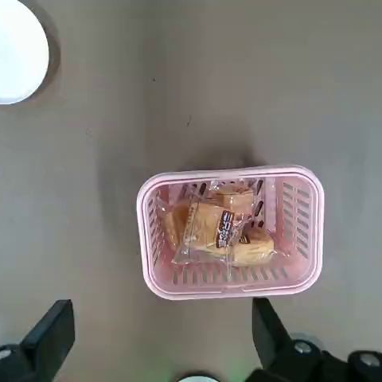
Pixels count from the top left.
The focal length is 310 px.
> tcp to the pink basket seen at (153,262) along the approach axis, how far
About 324 millimeters, forward only.
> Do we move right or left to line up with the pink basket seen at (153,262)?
Left.
